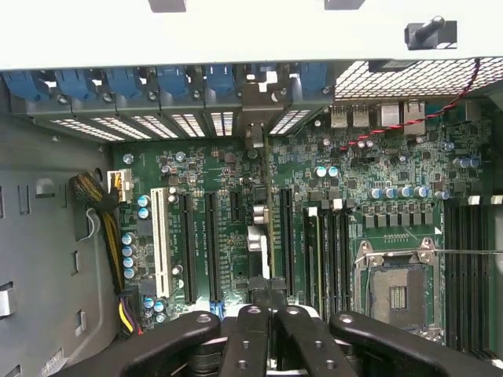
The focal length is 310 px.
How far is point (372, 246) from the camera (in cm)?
26.5
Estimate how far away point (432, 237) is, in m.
0.268
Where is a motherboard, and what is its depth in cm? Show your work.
Location: (327, 214)
Opposite edges: (123, 240), (445, 225)
Apparent span = √((445 - 123)² + (240 - 225)²) = 322 px
Real span ≈ 27.3 cm
Depth = focal length × real span / apparent span = 310 × 27.3 / 322 = 26.3 cm
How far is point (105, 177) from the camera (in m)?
0.244
